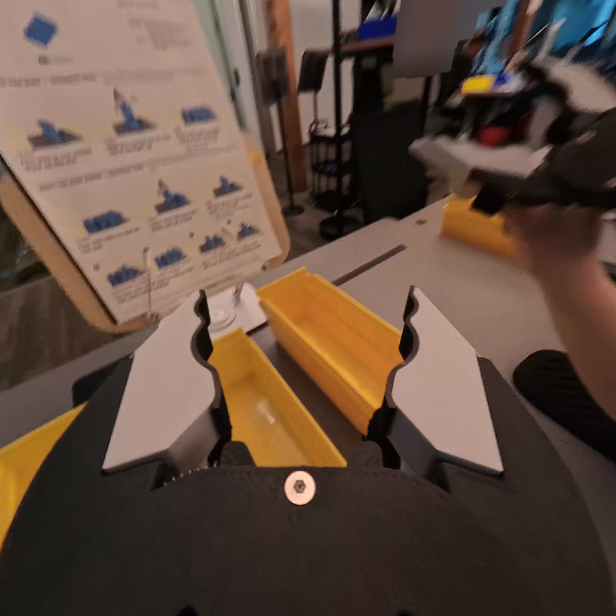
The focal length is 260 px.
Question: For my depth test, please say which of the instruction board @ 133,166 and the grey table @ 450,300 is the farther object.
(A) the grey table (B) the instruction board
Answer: A

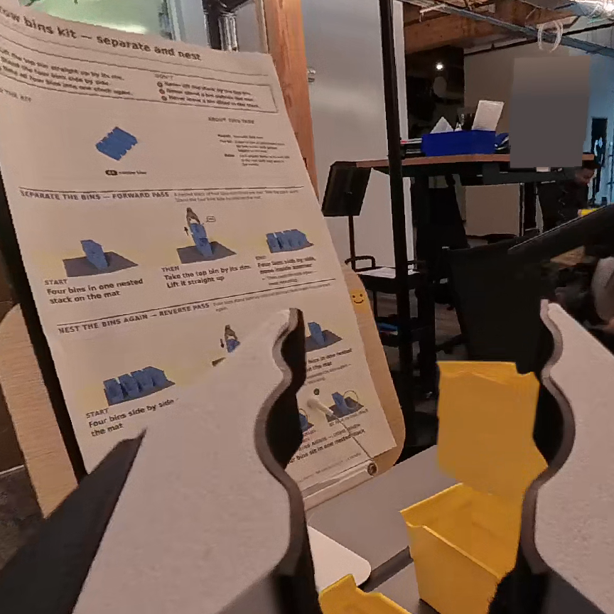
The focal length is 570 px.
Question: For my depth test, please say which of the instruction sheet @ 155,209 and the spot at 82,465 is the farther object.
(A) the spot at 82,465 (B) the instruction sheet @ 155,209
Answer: B

